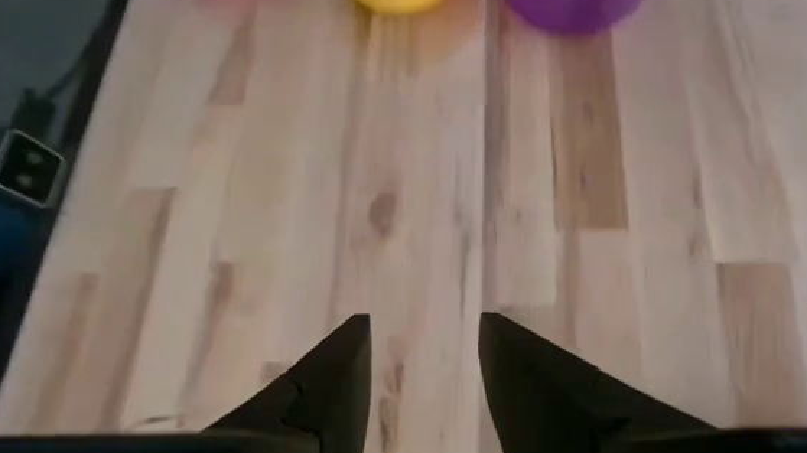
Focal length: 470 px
The scene depth at the purple bowl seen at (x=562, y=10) is 13 inches.
Relative to the gripper, the purple bowl is on the right.
Aiming the end effector at the purple bowl requires, in the camera image, a move up.
